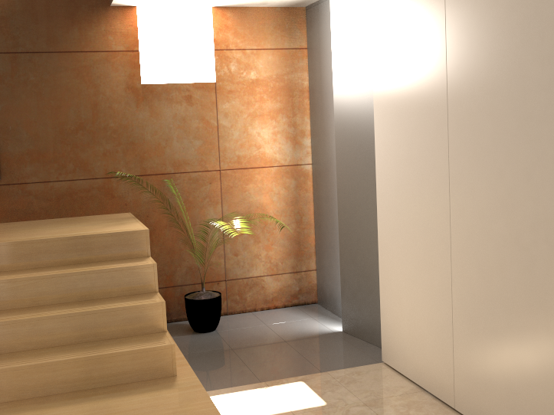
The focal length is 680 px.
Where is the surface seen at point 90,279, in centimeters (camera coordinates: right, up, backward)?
(-112, -43, -405)

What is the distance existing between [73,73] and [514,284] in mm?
3563

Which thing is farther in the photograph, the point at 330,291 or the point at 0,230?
the point at 330,291

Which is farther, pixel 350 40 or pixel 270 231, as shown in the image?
pixel 270 231

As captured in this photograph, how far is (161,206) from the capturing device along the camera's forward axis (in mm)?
5401

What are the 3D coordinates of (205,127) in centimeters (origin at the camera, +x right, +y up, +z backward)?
(-58, 65, -545)

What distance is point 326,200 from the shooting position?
5559 mm

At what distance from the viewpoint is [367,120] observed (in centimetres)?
459

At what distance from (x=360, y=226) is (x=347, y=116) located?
2.55 feet

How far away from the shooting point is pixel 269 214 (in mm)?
5710

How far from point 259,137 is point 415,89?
2129 millimetres

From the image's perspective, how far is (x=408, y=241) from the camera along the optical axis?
12.8 feet

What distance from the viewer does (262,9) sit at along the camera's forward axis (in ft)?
18.1

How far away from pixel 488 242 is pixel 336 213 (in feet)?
7.34

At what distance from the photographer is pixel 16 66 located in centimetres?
494

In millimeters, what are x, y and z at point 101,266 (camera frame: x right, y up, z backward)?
(-1074, -363, -4141)

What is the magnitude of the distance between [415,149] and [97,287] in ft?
6.66

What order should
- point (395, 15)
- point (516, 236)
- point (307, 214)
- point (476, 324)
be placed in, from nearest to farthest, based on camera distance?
point (516, 236) < point (476, 324) < point (395, 15) < point (307, 214)

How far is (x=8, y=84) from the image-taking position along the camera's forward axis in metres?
4.94

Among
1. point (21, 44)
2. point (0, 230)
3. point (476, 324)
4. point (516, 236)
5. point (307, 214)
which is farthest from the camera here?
point (307, 214)

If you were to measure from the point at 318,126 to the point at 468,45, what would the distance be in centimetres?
244

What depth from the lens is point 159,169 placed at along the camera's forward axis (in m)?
5.37

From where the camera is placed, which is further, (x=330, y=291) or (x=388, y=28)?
(x=330, y=291)
